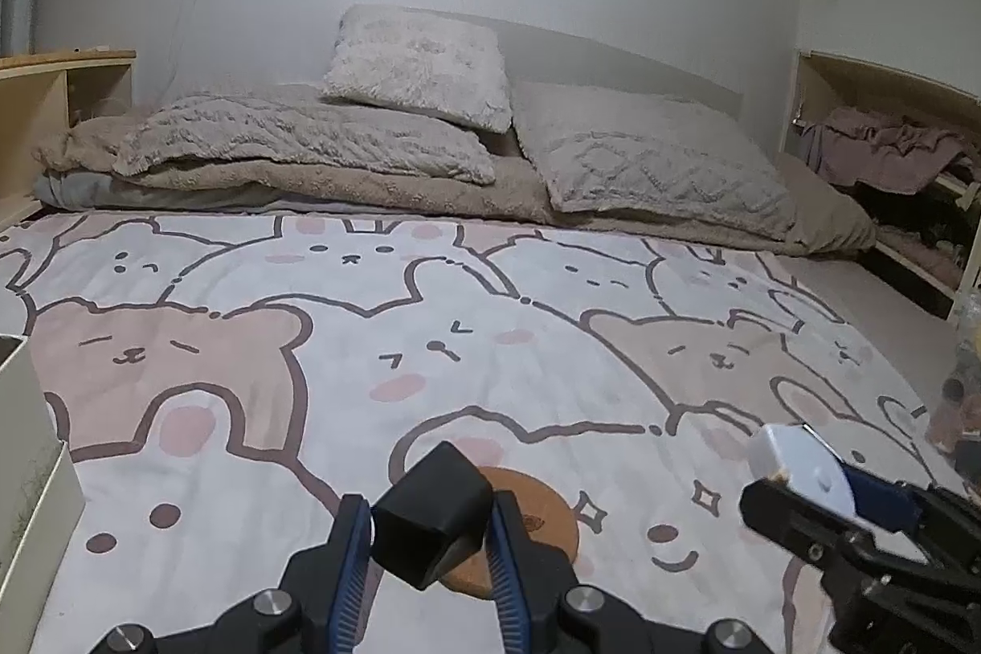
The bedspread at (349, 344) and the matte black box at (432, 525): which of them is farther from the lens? the bedspread
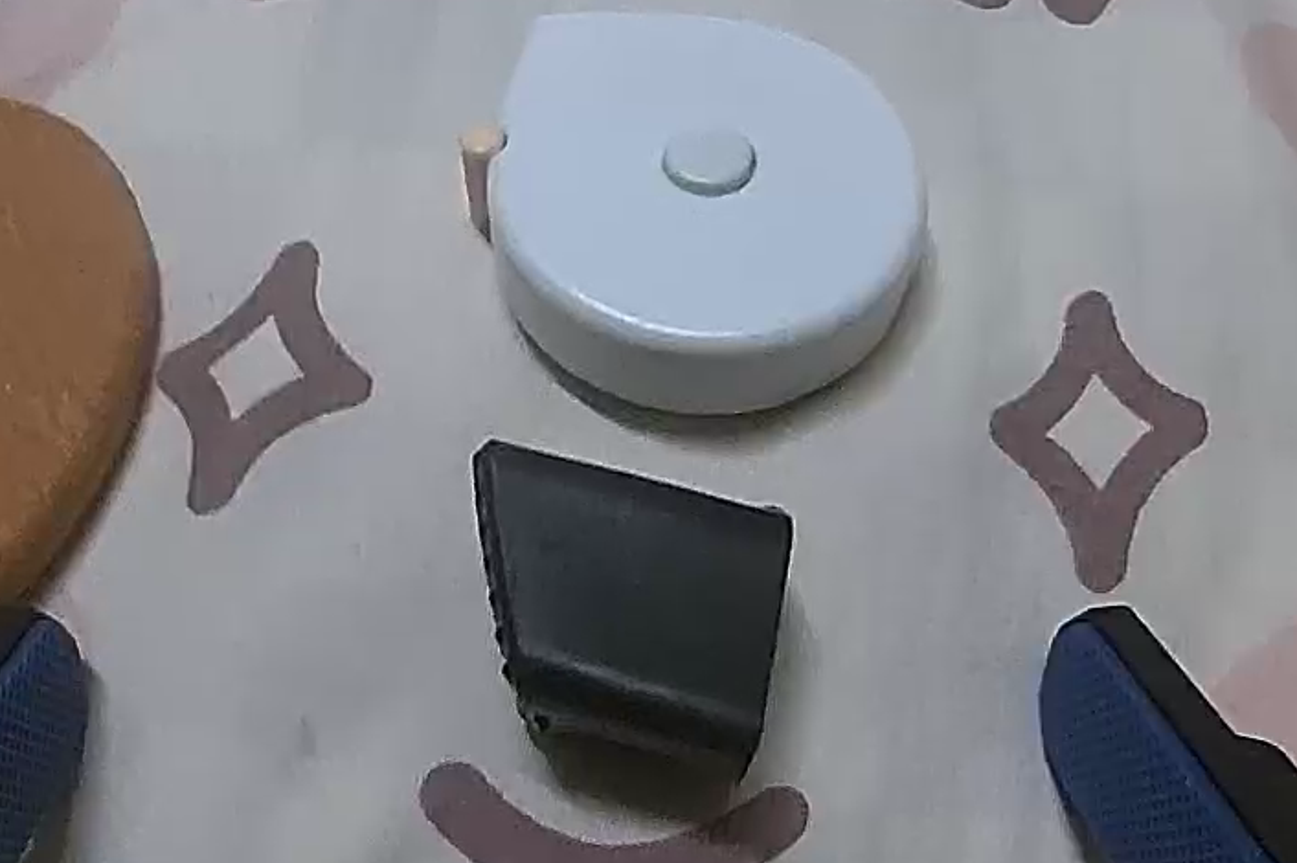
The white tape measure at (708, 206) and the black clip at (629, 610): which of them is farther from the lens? the white tape measure
